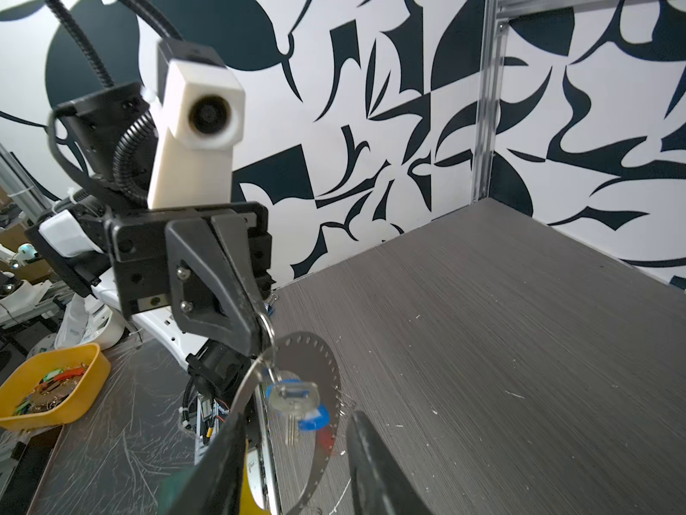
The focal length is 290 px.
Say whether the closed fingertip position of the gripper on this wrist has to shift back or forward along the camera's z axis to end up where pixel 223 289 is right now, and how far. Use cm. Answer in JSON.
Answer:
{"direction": "forward", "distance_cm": 4.0}

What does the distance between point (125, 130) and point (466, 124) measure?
0.82 m

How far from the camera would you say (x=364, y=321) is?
618mm

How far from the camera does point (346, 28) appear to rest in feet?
1.93

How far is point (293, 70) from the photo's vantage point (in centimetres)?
58.1

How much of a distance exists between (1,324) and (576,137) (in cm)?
171.5

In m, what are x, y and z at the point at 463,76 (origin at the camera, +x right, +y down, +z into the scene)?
(0.276, -0.401, 0.745)

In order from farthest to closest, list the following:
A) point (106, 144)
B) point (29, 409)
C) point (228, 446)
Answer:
1. point (29, 409)
2. point (106, 144)
3. point (228, 446)

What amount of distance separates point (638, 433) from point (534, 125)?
1.865 feet

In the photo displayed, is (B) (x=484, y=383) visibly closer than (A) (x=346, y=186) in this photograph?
Yes

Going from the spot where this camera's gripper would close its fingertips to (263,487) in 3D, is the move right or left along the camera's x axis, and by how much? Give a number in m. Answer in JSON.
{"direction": "left", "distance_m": 0.025}

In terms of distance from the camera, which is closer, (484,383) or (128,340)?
(484,383)

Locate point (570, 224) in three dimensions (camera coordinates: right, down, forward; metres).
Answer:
(0.492, -0.068, 0.732)

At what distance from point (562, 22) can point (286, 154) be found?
562mm

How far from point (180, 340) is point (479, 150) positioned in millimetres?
847

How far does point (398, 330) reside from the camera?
58.8 cm

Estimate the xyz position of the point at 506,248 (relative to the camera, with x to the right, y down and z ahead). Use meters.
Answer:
(0.355, -0.018, 0.713)

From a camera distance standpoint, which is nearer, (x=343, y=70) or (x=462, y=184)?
(x=343, y=70)

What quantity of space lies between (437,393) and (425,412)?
1.44 inches

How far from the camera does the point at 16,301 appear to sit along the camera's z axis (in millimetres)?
845

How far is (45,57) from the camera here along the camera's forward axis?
416 mm

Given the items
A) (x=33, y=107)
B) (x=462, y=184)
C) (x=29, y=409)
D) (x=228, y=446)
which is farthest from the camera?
(x=462, y=184)

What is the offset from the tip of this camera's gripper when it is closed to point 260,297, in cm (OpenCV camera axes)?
(-2.5, -3.3, 4.4)

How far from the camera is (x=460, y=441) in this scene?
1.420 feet

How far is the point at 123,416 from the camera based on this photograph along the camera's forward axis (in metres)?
0.52

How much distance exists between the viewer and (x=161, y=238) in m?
0.15

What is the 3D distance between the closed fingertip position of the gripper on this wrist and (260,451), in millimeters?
22
